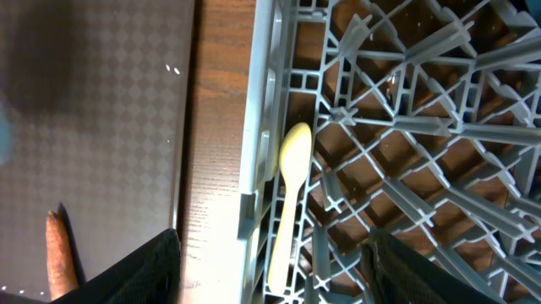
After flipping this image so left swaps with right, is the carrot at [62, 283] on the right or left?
right
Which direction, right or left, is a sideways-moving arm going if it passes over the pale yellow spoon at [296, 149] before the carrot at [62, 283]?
left
